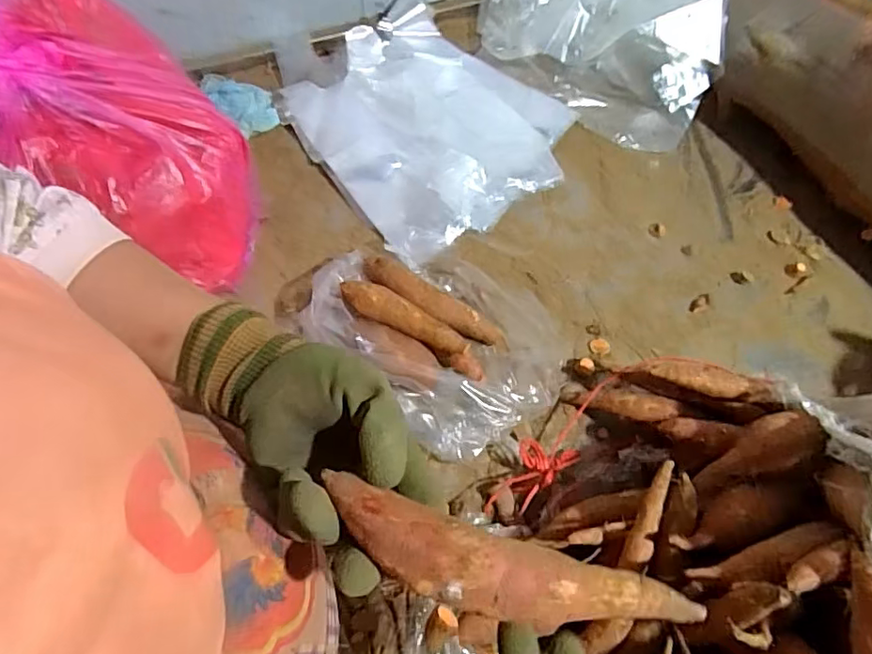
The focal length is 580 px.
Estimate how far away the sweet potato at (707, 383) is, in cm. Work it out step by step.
Edge pixels: (614, 373), (778, 392)
True size ≈ 14.5 cm
Size in the image = √((778 − 614)² + (392 − 373)²) = 165 px
Distance = focal length × true size / size in the image = 580 × 14.5 / 165 = 51.0 cm
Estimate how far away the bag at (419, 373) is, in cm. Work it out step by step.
Edge pixels: (324, 263), (515, 446)
True size ≈ 25.4 cm
Size in the image = √((515 − 324)² + (446 − 263)²) = 265 px
Distance = focal length × true size / size in the image = 580 × 25.4 / 265 = 55.6 cm
